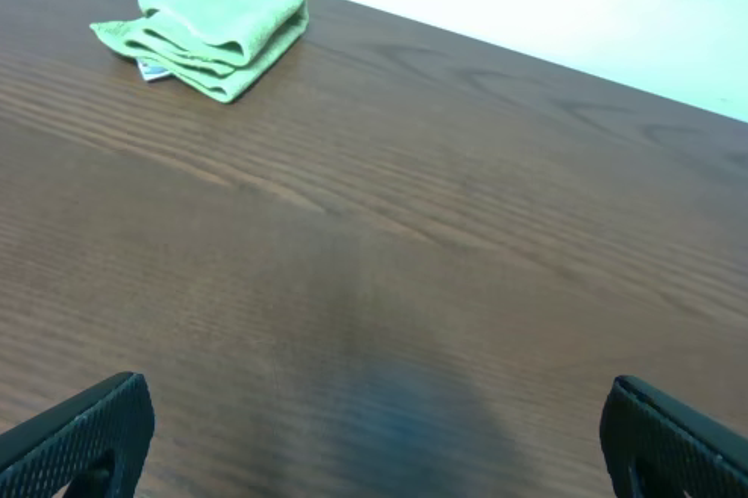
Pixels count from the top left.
Prompt: How much should the hand move up or down, in its own frame, to line up with the green cloth near (x=223, y=21) in inches? Return JSON. Use signs: + is down.
Response: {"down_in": -1.9}

Prompt: In the direction the gripper is pointing, how far off is the green cloth near (x=223, y=21) in inches? Return JSON.
Response: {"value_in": 13.8}

Prompt: Check whether the green cloth near (x=223, y=21) lies right of the TCP. Return JSON.
Response: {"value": false}

